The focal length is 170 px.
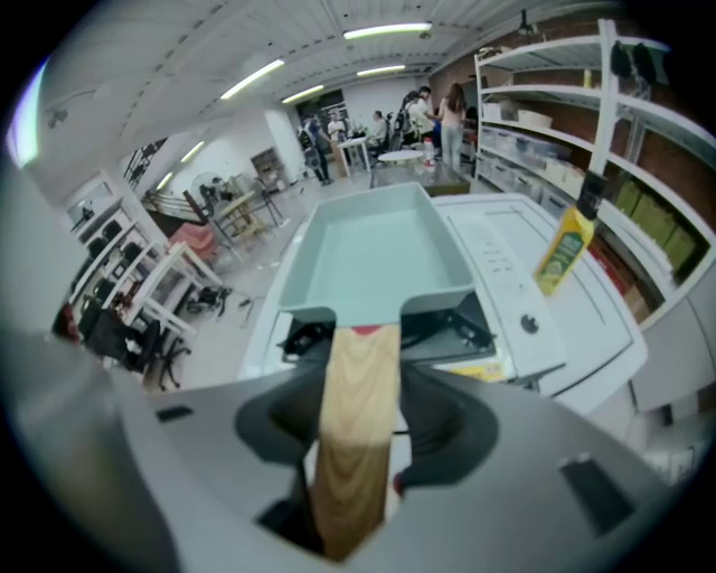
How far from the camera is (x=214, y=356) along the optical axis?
121.5cm

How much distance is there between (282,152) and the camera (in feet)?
12.658

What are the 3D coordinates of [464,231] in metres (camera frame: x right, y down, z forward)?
(0.155, -0.077, 0.228)

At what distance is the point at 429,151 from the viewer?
3.047 ft

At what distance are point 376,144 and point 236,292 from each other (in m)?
4.386

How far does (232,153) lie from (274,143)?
61.05 inches

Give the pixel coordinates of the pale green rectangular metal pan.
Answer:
(368, 252)

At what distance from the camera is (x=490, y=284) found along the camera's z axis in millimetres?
161

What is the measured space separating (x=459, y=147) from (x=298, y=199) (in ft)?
11.024

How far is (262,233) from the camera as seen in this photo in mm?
2687

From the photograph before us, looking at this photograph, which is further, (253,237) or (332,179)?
(332,179)

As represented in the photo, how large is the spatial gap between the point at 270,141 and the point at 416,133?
3938 millimetres

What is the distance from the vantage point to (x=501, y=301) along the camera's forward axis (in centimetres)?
14.6

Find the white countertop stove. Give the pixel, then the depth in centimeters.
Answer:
(510, 301), 14.4 centimeters

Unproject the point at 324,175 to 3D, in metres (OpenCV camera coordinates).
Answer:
(-0.898, -2.512, 3.526)

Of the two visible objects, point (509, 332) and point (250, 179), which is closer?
point (509, 332)

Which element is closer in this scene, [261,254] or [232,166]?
[261,254]

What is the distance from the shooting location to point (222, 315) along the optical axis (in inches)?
60.64

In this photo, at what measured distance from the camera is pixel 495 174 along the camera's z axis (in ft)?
5.719
